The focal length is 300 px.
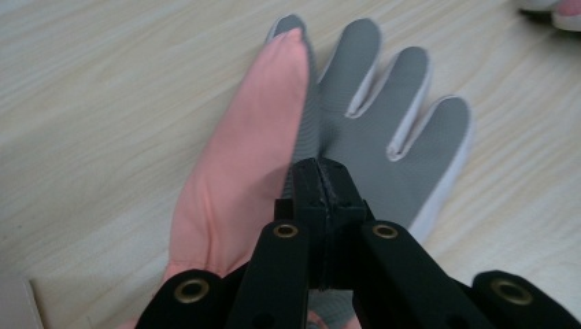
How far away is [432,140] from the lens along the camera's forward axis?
138 millimetres

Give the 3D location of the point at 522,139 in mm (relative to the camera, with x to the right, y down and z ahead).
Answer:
(133, -15, 169)

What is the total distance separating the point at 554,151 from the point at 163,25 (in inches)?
10.06

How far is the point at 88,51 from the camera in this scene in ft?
0.646

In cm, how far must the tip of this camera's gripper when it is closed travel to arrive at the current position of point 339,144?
2.6

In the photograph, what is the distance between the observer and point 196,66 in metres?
0.191

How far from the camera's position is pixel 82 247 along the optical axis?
0.151 m

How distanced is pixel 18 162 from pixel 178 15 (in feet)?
0.441

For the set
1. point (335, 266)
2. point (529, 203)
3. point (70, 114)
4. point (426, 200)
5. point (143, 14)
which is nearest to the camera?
point (335, 266)

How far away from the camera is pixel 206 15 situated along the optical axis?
207 millimetres

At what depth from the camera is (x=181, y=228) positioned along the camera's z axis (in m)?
0.118

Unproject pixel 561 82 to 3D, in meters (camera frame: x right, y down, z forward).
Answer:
(0.168, -0.051, 0.184)

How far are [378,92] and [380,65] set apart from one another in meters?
0.048

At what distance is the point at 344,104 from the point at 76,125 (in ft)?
0.519

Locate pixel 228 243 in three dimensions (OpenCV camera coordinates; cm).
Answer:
(-2.4, 3.0, 11.2)

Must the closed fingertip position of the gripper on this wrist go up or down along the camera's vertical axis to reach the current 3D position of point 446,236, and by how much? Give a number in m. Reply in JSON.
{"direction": "down", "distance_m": 0.029}

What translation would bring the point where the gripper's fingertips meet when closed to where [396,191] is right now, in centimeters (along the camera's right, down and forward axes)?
(3.6, 0.4, 1.6)

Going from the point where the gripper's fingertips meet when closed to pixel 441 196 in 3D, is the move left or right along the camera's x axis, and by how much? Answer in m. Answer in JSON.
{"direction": "right", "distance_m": 0.057}

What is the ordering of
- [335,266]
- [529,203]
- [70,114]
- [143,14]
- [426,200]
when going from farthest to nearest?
1. [143,14]
2. [70,114]
3. [529,203]
4. [426,200]
5. [335,266]

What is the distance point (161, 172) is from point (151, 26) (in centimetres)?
11.0

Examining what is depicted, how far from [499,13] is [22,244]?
32.3 cm

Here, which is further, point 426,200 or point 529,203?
point 529,203

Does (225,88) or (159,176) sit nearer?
(159,176)

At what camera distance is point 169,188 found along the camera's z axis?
0.162 metres

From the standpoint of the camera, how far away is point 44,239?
0.153 metres

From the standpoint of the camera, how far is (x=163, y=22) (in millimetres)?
205
